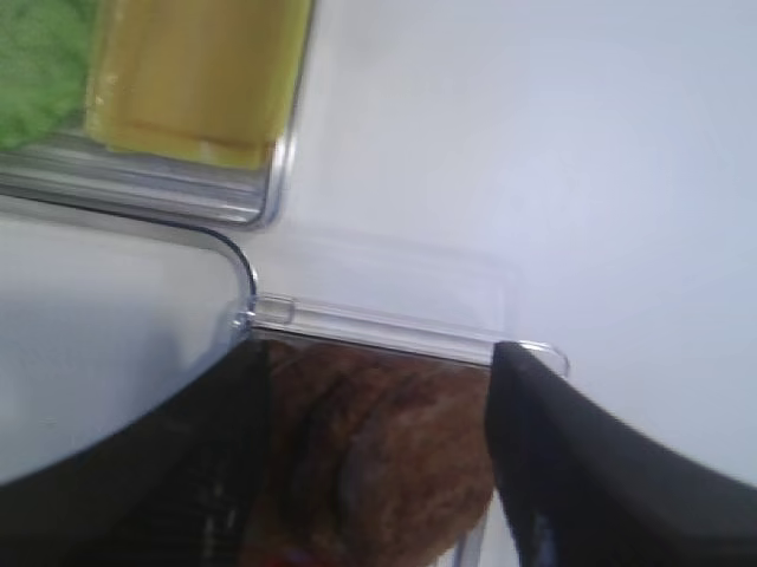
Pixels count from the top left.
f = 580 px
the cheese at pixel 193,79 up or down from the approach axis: Up
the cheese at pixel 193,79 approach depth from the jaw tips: 136 mm
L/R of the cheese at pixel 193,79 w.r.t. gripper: Left
